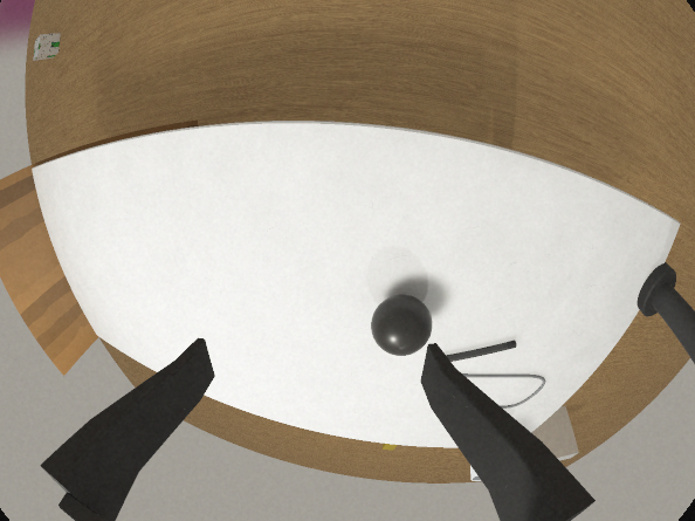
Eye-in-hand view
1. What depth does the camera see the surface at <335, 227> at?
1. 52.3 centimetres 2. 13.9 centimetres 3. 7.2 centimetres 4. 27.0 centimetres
4. 27.0 centimetres
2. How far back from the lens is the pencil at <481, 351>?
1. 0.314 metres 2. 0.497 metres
1. 0.314 metres
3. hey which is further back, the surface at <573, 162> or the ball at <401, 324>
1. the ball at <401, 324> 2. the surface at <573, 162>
2. the surface at <573, 162>
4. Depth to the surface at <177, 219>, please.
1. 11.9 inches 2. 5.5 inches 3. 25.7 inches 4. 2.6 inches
1. 11.9 inches
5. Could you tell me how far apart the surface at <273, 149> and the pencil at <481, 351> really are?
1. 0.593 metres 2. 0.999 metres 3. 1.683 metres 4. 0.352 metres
4. 0.352 metres
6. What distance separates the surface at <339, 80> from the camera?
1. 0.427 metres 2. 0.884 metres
2. 0.884 metres
